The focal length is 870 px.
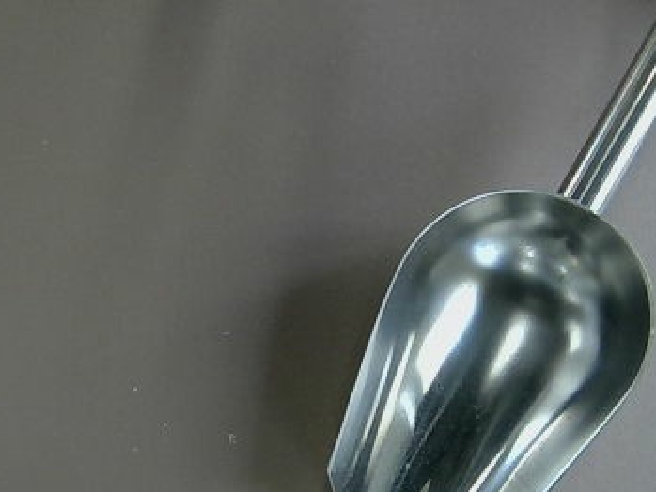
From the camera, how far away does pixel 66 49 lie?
1.242ft

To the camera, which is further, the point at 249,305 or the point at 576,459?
the point at 249,305

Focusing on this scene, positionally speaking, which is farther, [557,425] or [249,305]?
[249,305]

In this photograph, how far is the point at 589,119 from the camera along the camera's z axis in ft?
1.275

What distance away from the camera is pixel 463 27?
39.5cm

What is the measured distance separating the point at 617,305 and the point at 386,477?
108 millimetres

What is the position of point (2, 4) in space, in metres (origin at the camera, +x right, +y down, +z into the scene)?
(-0.142, -0.105, 0.382)

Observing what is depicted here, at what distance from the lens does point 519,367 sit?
13.36 inches

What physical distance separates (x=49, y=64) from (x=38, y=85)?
0.010 meters

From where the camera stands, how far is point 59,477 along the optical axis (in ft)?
1.093

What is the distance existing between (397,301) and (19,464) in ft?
0.532

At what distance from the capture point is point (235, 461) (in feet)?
1.116

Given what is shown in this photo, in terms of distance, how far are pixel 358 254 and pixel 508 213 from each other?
0.066 metres

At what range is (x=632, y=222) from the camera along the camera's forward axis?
1.240 feet

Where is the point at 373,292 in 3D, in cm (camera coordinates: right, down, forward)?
(1.9, 1.9, 36.2)

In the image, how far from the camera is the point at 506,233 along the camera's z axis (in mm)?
337

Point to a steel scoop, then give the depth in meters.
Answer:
(497, 370), 0.340 meters

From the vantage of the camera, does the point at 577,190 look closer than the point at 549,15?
Yes
